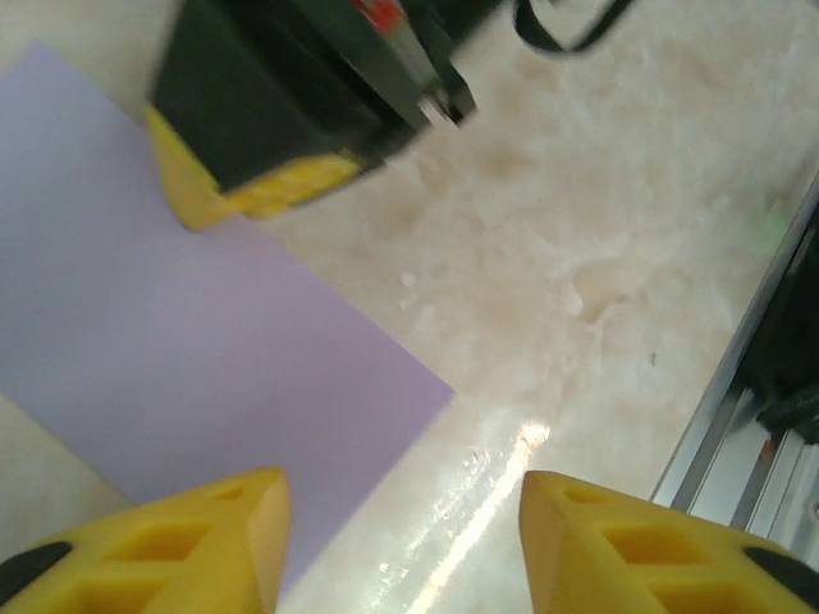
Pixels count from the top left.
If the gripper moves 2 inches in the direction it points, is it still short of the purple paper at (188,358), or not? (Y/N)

Y.

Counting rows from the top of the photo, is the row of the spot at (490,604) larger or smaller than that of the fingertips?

Larger.

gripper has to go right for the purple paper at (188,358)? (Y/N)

N.

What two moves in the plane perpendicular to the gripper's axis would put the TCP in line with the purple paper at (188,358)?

Left 3.1 inches / down 1.0 inches.

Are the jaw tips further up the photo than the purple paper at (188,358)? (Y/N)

N.

